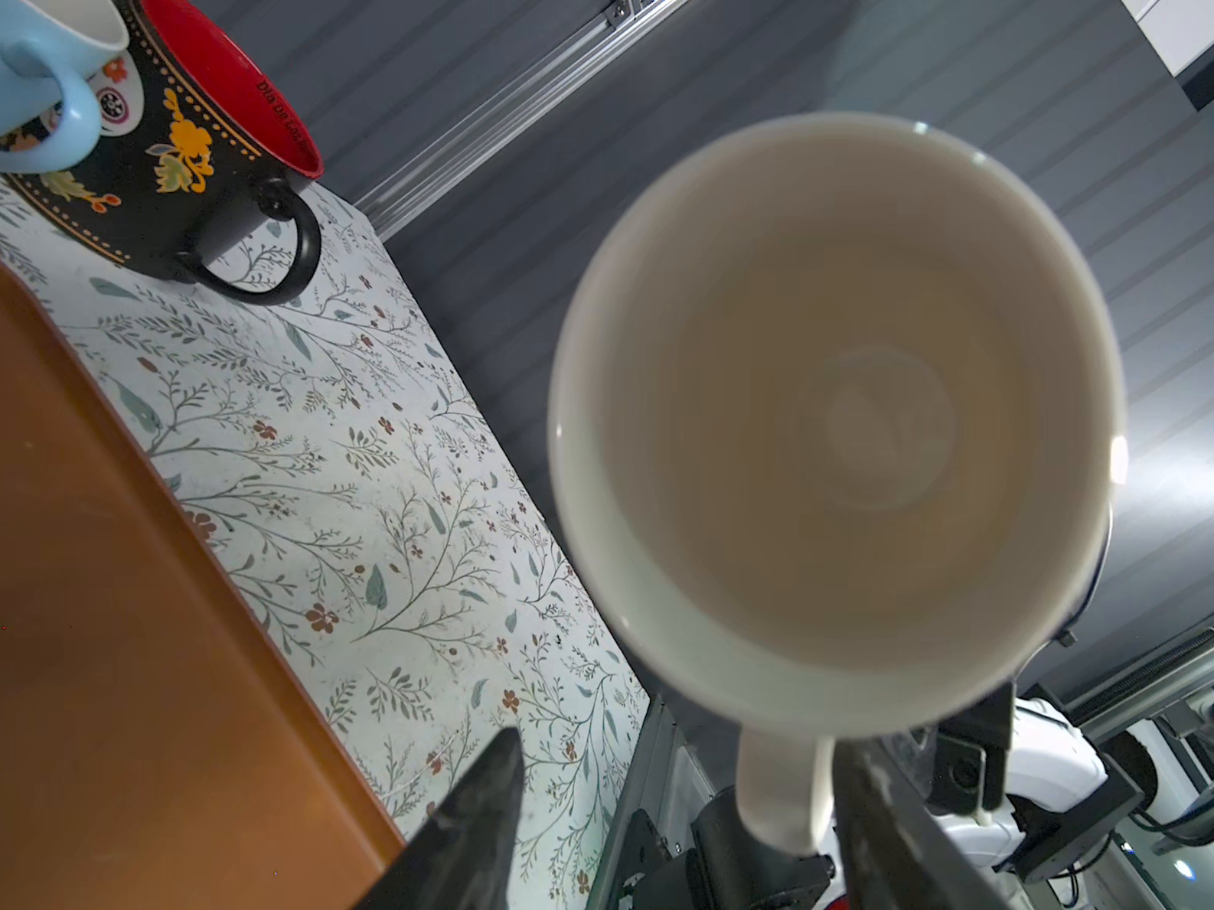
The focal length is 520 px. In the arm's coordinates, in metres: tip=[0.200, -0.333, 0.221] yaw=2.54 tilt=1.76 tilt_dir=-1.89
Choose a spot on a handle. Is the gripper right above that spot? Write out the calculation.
Handle: pixel (784, 787)
Spot straight below the gripper: (673, 758)
Offset right in the image ≈ 0.013 m
Offset up in the image ≈ -0.005 m
Image right, in the arm's axes = (cos(yaw), sin(yaw)) = (cos(2.54), sin(2.54)) = (-0.824, 0.566)
Image up, in the arm's axes = (-sin(yaw), cos(yaw)) = (-0.566, -0.824)
Move = offset right × image right + offset up × image up = 0.013 × (-0.824, 0.566) + (-0.005) × (-0.566, -0.824) = (-0.008, 0.011) m
Target = tip + move = (0.200, -0.333) + (-0.008, 0.011) = (0.192, -0.322) m
Length of the move = √((-0.008)² + 0.011²) = 0.014 m
Lined up (within 0.02 m)? 0.014 < 0.02, so yes
